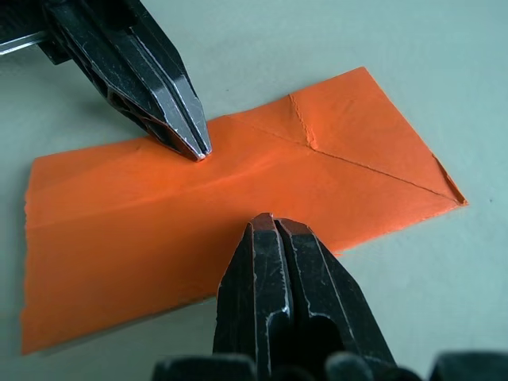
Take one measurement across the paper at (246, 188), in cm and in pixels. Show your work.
Physical size ≈ 14.7 cm
Edge pixels: (27, 257), (417, 135)
Apparent size = √((417 - 27)² + (257 - 135)²) = 409 px
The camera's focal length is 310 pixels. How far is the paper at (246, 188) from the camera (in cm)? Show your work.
Distance from the camera = focal length · physical size / apparent size = 310 · 14.7 / 409 = 11.1 cm
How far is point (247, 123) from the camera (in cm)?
13.1
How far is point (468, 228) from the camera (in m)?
0.11
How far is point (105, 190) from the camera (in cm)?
11.4
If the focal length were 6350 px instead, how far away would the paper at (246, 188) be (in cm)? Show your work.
Distance from the camera = focal length · physical size / apparent size = 6350 · 14.7 / 409 = 228.2 cm
